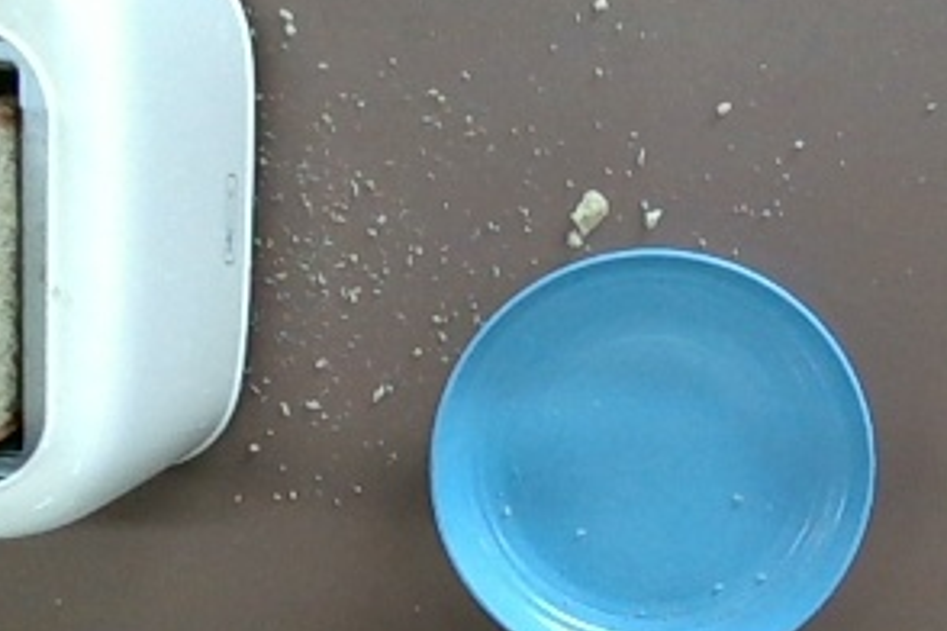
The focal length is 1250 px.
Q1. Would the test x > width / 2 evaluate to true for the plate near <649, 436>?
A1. yes

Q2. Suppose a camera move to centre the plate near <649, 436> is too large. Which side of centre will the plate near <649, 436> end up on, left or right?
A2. left

